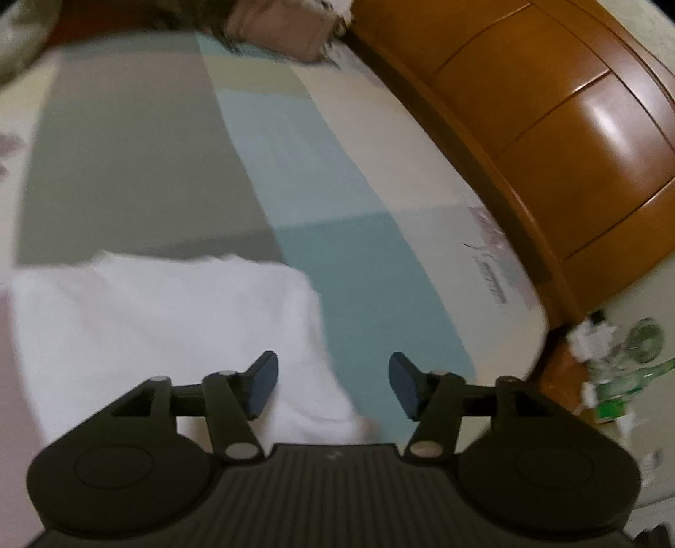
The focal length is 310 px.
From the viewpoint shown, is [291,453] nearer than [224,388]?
Yes

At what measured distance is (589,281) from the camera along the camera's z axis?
474 mm

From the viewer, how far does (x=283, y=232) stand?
296 mm

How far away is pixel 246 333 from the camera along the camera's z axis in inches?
8.06

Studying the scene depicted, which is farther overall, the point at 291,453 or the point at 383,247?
the point at 383,247

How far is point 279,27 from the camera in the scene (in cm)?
45.3

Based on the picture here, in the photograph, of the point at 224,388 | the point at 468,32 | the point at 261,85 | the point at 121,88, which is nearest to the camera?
the point at 224,388

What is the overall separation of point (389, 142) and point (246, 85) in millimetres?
258

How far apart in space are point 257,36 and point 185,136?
35.9 cm

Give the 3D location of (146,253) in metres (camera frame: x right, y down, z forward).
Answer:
(-0.150, -0.025, 0.218)

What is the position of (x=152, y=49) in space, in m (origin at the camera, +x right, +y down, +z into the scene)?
(-0.295, -0.382, 0.336)

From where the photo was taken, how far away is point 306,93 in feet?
1.51

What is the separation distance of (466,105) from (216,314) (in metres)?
0.69

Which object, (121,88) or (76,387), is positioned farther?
(121,88)

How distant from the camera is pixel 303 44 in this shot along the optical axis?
49.6cm

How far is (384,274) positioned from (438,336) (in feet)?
0.30

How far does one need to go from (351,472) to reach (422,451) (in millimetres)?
17

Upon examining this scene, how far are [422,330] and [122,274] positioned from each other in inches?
11.30

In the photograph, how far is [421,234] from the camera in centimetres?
40.7

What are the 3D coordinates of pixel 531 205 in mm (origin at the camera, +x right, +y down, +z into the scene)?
(404, -162, 539)

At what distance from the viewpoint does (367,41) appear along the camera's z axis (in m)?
0.69

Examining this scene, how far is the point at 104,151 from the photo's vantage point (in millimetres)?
232

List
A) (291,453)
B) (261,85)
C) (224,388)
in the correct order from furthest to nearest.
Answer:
(261,85) → (224,388) → (291,453)
